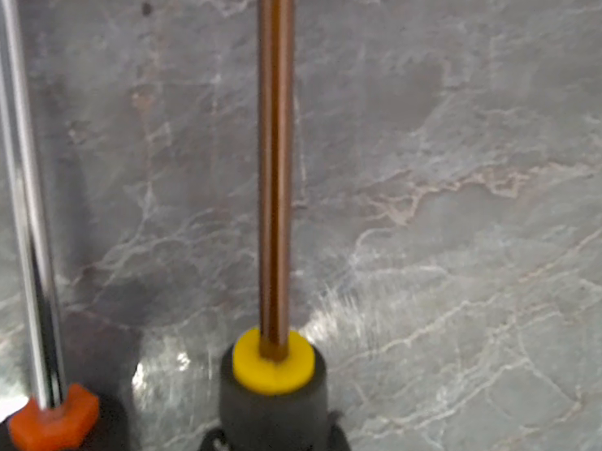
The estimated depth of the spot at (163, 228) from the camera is 0.10 m.
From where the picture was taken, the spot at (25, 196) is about 0.09 m away.
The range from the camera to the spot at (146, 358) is 0.11 m.
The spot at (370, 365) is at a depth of 0.13 m.
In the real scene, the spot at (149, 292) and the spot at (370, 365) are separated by 0.05 m, point to point.
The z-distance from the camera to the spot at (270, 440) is 0.08 m.
